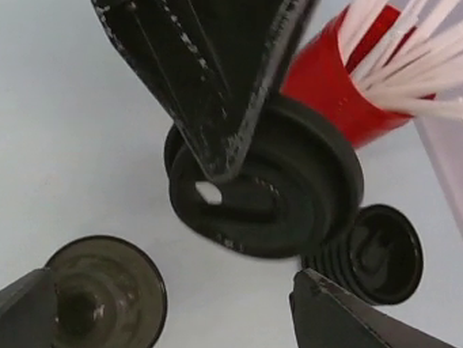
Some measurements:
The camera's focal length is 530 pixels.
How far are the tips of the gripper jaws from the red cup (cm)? 31.9 cm.
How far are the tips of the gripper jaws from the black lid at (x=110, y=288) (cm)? 28.5 cm.
